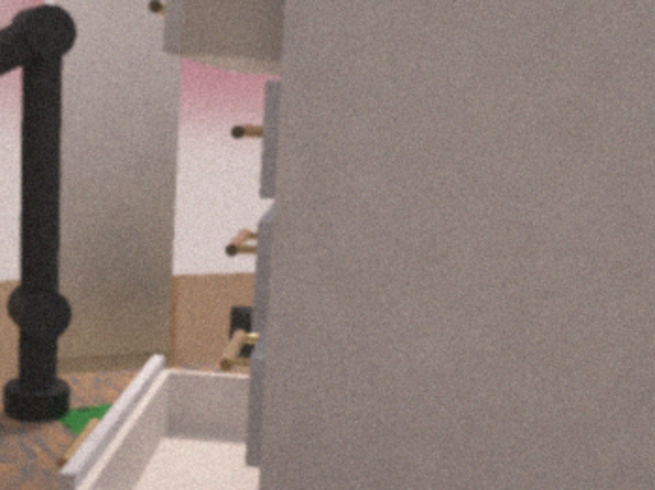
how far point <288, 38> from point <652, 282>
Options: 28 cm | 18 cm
28 cm
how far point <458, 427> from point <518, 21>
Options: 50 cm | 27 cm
27 cm
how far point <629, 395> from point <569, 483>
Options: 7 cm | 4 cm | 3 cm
7 cm
